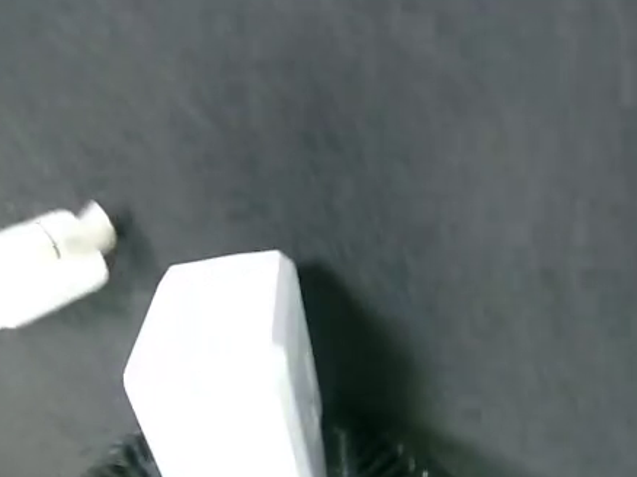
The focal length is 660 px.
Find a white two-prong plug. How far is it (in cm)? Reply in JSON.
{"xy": [34, 263], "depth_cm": 12.8}
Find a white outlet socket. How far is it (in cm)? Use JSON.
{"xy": [234, 413], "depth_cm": 9.4}
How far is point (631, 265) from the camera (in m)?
0.089
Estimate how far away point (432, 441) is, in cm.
12.1
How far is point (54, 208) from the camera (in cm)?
13.5
